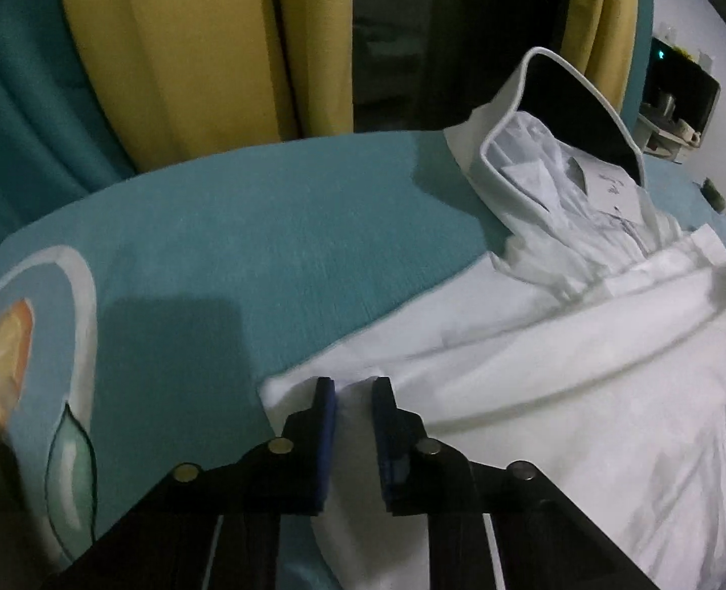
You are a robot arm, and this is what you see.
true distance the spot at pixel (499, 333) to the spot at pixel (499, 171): 10.0 centimeters.
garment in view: Yes.
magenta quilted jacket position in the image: Magenta quilted jacket not found.
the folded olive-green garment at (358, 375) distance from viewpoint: Not in view.
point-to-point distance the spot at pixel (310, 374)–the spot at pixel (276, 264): 6.0 centimeters.
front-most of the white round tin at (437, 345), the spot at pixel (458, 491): Not in frame.
